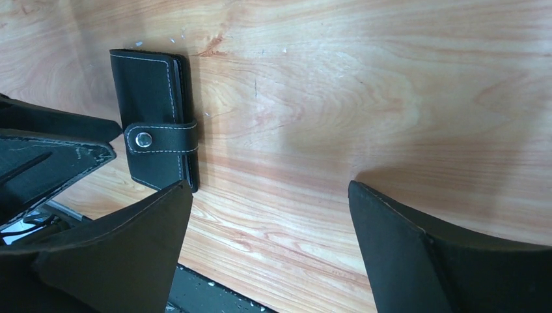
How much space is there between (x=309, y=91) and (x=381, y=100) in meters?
0.04

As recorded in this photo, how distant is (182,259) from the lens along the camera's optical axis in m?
0.28

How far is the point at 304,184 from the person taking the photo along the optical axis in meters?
0.17

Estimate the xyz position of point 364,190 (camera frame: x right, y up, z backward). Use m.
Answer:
(0.042, -0.016, -0.128)

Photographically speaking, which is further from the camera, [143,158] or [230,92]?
[143,158]

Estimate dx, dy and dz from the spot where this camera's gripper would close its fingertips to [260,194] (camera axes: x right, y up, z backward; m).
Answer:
(-0.003, -0.009, -0.042)

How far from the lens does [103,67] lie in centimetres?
24.3

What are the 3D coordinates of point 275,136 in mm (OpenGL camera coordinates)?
(1, 11, -168)

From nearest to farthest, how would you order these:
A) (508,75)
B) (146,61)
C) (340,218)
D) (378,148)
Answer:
1. (508,75)
2. (378,148)
3. (340,218)
4. (146,61)

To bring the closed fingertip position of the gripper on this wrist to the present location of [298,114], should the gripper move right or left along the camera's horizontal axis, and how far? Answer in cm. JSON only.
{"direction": "right", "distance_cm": 2.0}

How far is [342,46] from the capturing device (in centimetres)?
13.0

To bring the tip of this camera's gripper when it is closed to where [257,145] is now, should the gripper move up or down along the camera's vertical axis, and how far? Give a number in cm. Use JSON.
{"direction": "up", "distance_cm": 2.4}

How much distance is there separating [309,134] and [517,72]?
0.294 ft

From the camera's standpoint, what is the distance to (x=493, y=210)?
0.12 meters

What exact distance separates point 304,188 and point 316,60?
0.243 feet

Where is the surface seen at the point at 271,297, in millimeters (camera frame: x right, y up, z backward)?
(-2, -114, -223)

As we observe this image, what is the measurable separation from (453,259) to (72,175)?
0.21 m

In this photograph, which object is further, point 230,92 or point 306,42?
point 230,92

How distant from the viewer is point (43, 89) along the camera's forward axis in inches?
12.84

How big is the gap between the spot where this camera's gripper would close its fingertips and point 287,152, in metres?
0.03

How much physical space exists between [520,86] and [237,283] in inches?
9.12

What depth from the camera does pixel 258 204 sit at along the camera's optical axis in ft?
0.64

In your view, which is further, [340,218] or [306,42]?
[340,218]

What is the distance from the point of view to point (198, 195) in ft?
0.75

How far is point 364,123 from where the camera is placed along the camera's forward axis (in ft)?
0.45

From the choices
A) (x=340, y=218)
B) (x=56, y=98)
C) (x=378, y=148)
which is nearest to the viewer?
(x=378, y=148)

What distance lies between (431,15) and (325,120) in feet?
0.21
